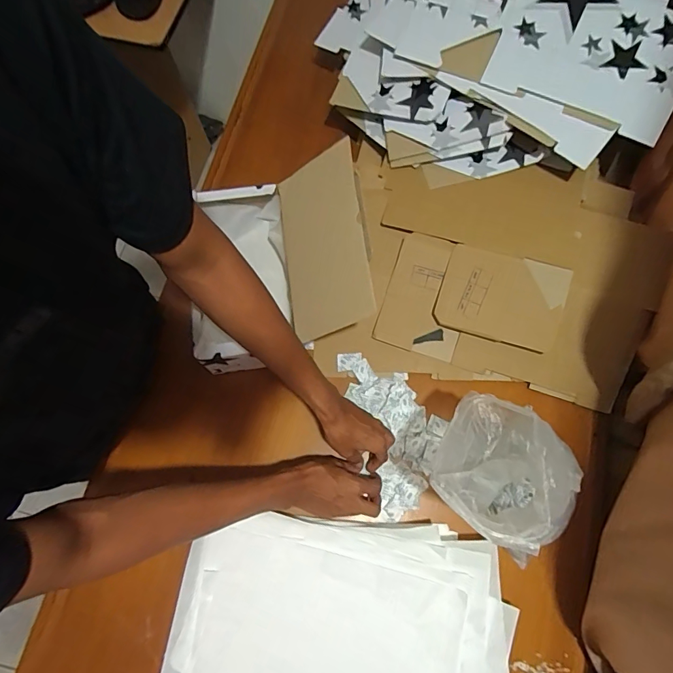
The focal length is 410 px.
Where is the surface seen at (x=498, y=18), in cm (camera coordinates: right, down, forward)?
(24.7, -48.3, 62.7)

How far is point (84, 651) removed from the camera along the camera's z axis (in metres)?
0.579

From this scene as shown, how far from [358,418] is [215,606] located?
0.325m

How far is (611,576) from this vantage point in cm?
49.7

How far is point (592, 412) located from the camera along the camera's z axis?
0.665 m

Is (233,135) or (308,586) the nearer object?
(308,586)

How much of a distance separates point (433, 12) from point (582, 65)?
24.2cm

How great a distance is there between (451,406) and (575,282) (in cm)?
27.2

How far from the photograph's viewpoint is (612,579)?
0.493 metres

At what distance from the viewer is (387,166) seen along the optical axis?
71.3 centimetres

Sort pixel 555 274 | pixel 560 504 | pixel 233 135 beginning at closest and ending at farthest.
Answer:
pixel 560 504 < pixel 555 274 < pixel 233 135

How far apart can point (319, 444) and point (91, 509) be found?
32.9 cm

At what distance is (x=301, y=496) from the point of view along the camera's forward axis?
1.794ft

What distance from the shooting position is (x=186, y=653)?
0.550 m

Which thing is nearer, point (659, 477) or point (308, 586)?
point (659, 477)

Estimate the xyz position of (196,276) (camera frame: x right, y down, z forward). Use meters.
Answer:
(-0.139, -0.060, 0.408)

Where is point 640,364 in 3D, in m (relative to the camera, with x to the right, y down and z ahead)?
(0.478, 0.045, 0.650)

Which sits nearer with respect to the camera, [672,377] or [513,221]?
[672,377]

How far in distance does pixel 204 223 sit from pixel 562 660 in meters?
0.735

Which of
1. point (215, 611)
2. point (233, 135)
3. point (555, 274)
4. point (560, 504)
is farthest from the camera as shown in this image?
point (233, 135)

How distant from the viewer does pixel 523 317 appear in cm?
64.8

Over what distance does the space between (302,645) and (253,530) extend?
164mm

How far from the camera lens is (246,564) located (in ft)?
1.921
